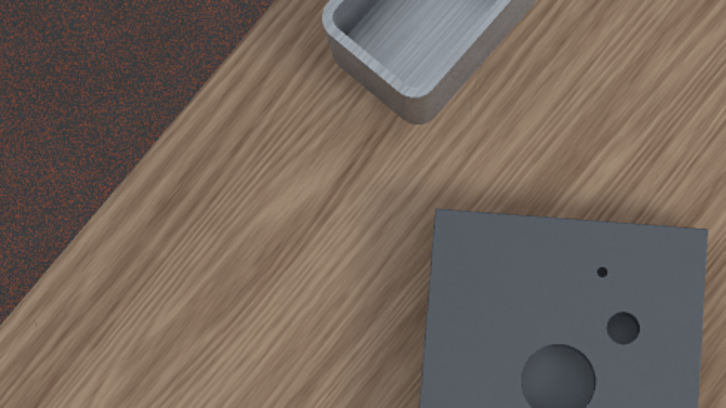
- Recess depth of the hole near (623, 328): 1.0 cm
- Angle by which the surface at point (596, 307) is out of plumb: 90°
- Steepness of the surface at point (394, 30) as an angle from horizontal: 0°
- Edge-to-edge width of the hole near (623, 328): 1.4 cm
